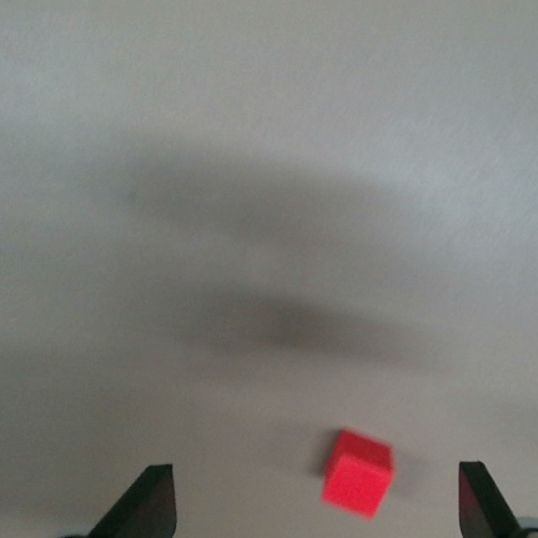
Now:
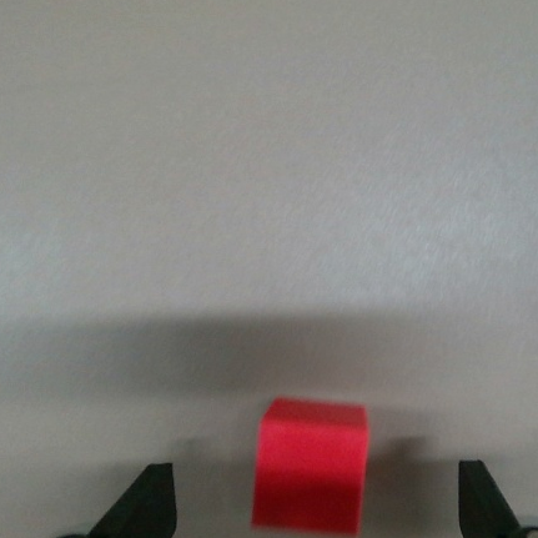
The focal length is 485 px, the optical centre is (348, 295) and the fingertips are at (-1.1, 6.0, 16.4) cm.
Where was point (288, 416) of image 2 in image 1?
[352, 451]
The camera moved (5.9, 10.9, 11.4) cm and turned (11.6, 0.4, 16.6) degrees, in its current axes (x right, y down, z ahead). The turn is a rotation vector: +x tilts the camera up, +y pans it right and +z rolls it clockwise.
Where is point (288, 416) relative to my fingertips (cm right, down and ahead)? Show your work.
Match in image 1: (352, 451)
Lens distortion: small
Without the rotation = (352, 451) rotated by (-11.6, -0.4, -16.6) degrees = (412, 559)
Disparity in y = 559 − 416 = 143 px
Pixels from centre = 559 − 295 = 264 px
Depth = (focal length × move down − pixels from centre × move ahead) ÷ disparity = (485 × 10.9 − 264 × 11.4) ÷ 143 = (5286.5 − 3009.6) ÷ 143 = 2276.9 ÷ 143 = 15.9 cm
Right of the camera = (x − centre x) × depth ÷ focal length = (288 − 348) × 15.9 ÷ 485 = -2.0 cm
Down from the camera = (y − centre y) × depth ÷ focal length = (416 − 295) × 15.9 ÷ 485 = 4.0 cm
From the fingertips = (right, down, depth) − fingertips = (-2.0, 4.0, 15.9) − (-1.1, 6.0, 16.4) = (-0.9, -2.0, -0.5) cm
Would the fingertips close on that exact spot? no
